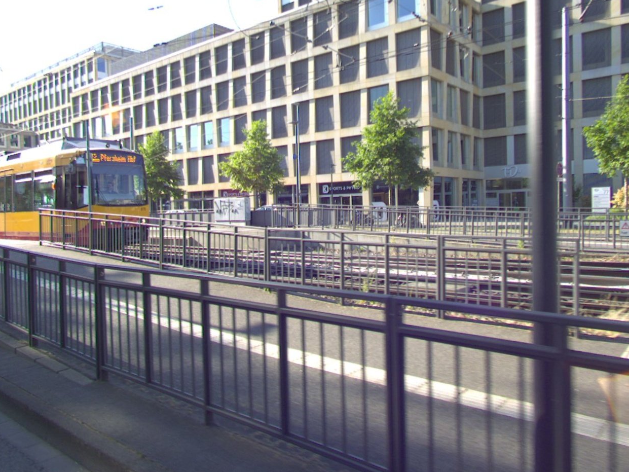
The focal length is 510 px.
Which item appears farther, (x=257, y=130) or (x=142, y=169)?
(x=257, y=130)

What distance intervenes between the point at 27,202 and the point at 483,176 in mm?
39252

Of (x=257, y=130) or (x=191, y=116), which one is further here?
(x=191, y=116)

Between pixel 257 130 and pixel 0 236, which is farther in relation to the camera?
pixel 257 130

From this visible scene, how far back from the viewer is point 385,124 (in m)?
33.4

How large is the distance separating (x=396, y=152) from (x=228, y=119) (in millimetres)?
25741

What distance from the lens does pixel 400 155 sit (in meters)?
31.9

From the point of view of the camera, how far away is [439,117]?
40.5 m

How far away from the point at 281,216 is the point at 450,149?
27.7m

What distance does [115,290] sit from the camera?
7800 mm

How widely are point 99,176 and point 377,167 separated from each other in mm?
19928

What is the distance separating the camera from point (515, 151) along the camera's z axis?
45208 mm

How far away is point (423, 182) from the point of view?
32.9m

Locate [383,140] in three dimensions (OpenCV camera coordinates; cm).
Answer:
(438, -593, 3211)

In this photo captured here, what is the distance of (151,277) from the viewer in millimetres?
8932

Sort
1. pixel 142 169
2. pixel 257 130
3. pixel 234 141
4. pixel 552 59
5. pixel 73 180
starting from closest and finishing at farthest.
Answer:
1. pixel 552 59
2. pixel 73 180
3. pixel 142 169
4. pixel 257 130
5. pixel 234 141

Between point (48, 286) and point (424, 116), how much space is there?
34.3 meters

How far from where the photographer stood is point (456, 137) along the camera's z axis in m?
42.7

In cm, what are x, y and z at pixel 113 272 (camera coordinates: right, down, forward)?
(-381, 66, 945)

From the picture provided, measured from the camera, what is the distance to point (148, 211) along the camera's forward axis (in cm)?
1584

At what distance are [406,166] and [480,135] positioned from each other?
1695cm

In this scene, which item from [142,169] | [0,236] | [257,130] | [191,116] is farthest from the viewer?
[191,116]

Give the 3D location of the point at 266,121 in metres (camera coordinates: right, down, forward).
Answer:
(-4.65, -10.88, 48.74)
